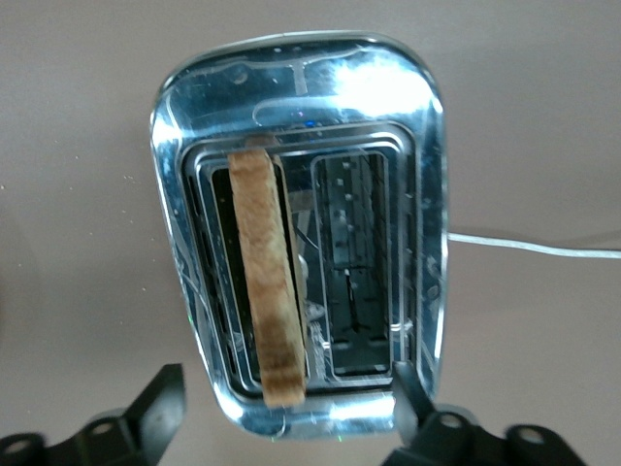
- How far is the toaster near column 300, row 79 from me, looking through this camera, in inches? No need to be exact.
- Roughly 7 in from the viewpoint.
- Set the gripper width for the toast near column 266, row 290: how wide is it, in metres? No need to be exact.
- It's about 0.02 m across.
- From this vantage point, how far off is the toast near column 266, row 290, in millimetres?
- Roughly 169 mm.
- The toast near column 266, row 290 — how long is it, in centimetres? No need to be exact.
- It's 12 cm long.
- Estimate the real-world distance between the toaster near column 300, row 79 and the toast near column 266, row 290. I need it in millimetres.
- Just about 98 mm.
